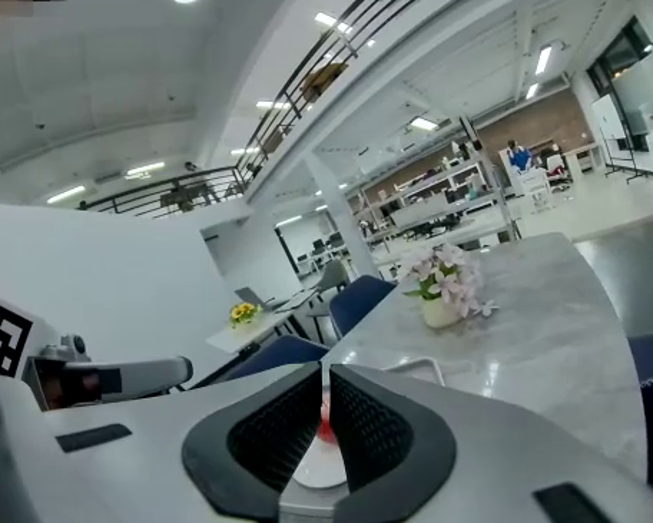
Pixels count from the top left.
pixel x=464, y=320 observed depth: 0.45 m
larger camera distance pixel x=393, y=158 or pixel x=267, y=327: pixel x=393, y=158
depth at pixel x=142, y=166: 4.73 m
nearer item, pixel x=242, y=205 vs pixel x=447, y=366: pixel x=447, y=366
